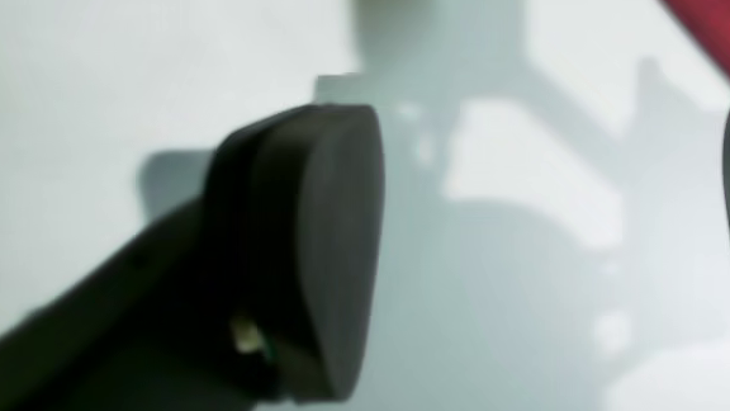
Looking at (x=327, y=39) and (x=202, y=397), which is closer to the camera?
(x=202, y=397)

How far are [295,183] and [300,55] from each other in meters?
0.085

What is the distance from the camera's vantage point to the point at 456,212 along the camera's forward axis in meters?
0.173

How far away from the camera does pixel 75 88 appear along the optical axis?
159 millimetres

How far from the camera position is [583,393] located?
0.192m

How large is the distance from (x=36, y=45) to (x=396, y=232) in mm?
83

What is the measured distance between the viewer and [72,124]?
0.529 ft

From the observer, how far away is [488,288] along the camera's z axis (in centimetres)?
17.9

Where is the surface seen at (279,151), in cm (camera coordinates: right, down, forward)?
(-0.9, -0.6, 8.2)

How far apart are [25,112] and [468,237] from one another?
9.7 centimetres

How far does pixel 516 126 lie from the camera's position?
6.57 inches

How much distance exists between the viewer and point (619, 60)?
16.3 cm

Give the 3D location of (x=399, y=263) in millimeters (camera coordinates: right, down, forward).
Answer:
(9, 14, 175)

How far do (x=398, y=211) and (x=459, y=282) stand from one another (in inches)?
0.98

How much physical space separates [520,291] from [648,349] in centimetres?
4.5

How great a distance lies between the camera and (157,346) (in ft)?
0.247

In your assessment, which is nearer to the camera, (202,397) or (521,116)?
(202,397)

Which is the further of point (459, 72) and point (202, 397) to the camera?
point (459, 72)

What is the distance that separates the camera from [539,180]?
0.562 ft

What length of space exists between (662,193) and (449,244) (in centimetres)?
5.9

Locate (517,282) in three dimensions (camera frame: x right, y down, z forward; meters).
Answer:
(0.040, 0.020, 0.179)
